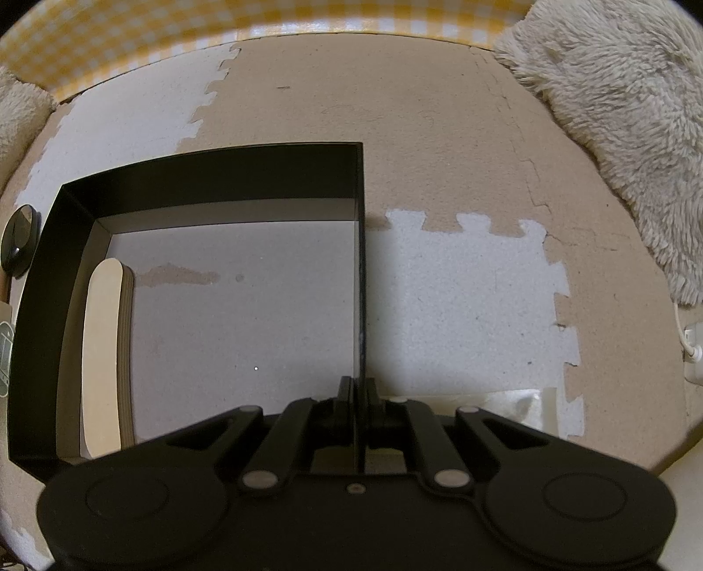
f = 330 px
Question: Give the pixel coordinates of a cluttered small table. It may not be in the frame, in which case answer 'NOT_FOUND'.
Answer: NOT_FOUND

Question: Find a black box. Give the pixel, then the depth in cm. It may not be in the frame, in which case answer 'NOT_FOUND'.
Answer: (211, 176), 14.9 centimetres

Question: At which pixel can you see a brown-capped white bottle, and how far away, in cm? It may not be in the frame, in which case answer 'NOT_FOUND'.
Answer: NOT_FOUND

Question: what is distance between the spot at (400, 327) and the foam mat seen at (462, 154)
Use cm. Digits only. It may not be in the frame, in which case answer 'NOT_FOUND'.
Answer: 14.8

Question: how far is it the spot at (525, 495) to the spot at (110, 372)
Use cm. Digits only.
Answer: 21.0

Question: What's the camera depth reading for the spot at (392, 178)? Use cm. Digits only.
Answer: 21.7

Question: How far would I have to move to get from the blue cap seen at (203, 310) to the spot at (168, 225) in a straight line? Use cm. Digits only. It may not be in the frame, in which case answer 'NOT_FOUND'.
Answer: NOT_FOUND

